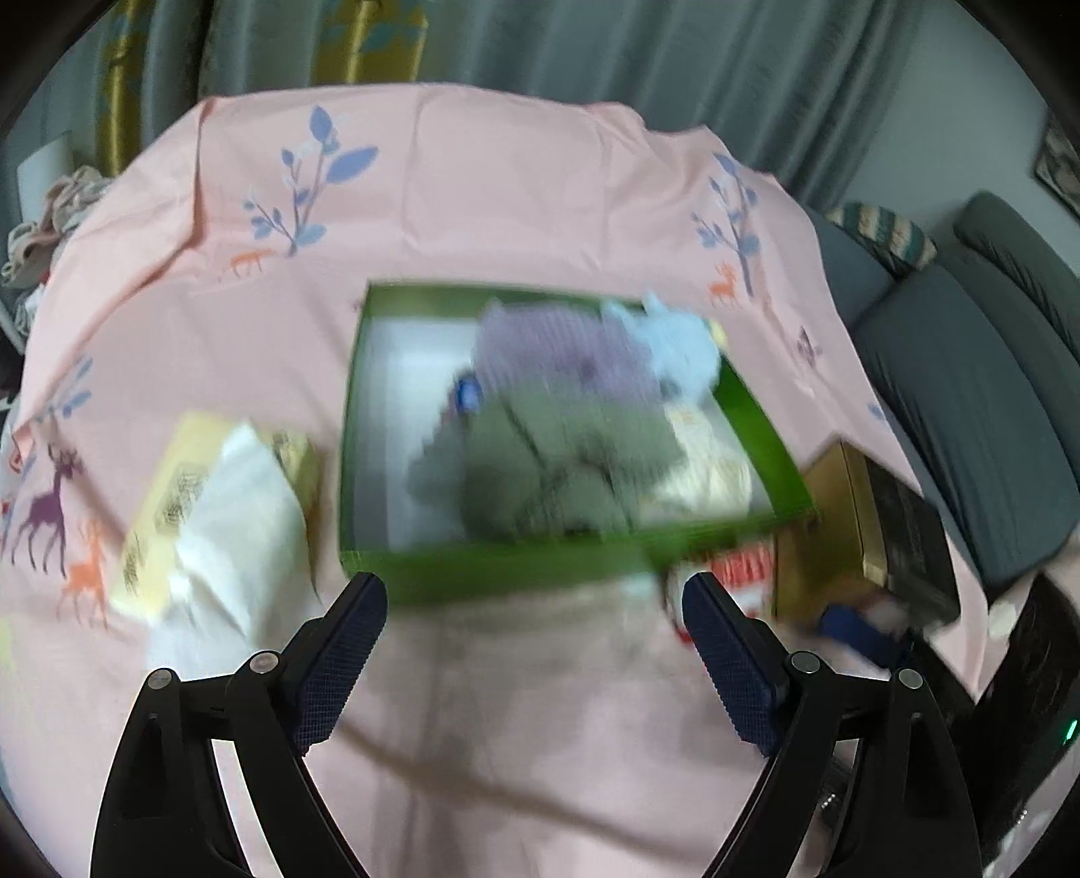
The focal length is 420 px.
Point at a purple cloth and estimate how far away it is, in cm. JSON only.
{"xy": [560, 348], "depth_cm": 19.7}
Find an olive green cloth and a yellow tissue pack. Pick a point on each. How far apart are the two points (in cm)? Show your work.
Olive green cloth: pixel (553, 465), depth ≈ 16.7 cm
Yellow tissue pack: pixel (185, 455), depth ≈ 15.7 cm
Offset in the image plane ≈ 18.6 cm
Depth offset = 16.7 − 15.7 = 1.0 cm
Total distance = √(offset in the image plane² + depth offset²) = √(18.6² + 1.0²) = 18.6 cm
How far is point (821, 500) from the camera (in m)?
0.243
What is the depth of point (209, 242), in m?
0.331
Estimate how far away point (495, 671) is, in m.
0.191
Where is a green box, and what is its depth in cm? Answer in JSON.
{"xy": [451, 571], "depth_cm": 16.4}
